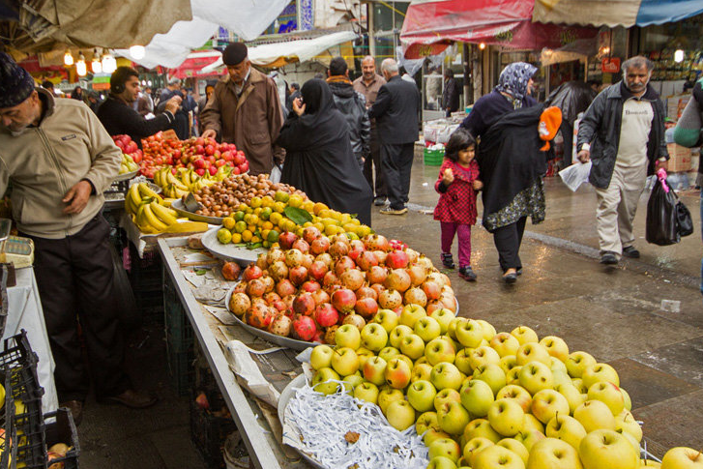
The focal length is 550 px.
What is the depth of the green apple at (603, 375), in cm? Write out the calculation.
Endpoints: (582, 377), (619, 377)
Actual size ≈ 10.9 cm
Size in the image = 619 - 582 = 37 px
Distance = focal length · actual size / size in the image = 550 · 10.9 / 37 = 162.0 cm
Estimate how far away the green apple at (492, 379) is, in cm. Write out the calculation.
Endpoints: (478, 366), (505, 385)
Actual size ≈ 9.6 cm
Size in the image = √((505 - 478)² + (385 - 366)²) = 33 px
Distance = focal length · actual size / size in the image = 550 · 9.6 / 33 = 160.0 cm
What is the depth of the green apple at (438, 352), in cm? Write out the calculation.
Endpoints: (424, 351), (455, 351)
Actual size ≈ 10.1 cm
Size in the image = 455 - 424 = 31 px
Distance = focal length · actual size / size in the image = 550 · 10.1 / 31 = 179.2 cm
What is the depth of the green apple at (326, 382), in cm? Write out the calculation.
Endpoints: (326, 367), (326, 394)
Actual size ≈ 9.1 cm
Size in the image = 394 - 367 = 27 px
Distance = focal length · actual size / size in the image = 550 · 9.1 / 27 = 185.4 cm
